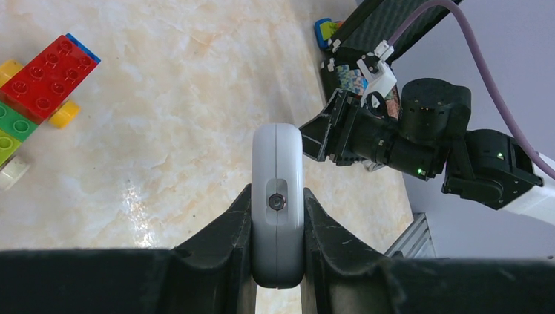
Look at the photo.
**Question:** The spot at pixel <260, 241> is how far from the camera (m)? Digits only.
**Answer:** 0.099

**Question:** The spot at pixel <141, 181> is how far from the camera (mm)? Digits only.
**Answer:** 338

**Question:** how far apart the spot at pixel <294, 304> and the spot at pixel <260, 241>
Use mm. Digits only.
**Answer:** 422

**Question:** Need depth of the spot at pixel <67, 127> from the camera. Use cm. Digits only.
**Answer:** 29.5

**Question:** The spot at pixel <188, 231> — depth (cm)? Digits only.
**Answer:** 36.9

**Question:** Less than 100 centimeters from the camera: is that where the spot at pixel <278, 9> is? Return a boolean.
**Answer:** True

